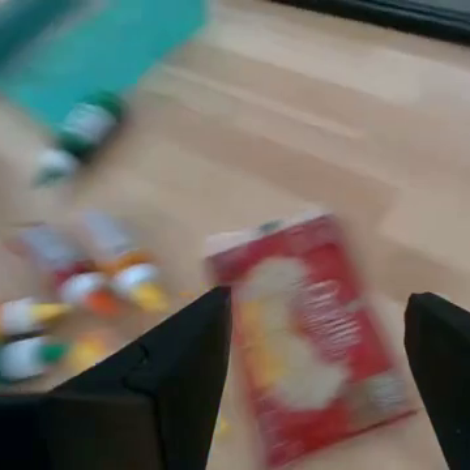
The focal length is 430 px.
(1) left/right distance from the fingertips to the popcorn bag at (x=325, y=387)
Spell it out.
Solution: Right by two centimetres.
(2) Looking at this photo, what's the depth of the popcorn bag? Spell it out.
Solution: Twenty-eight centimetres.
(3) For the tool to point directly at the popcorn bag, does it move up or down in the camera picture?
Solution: Down.
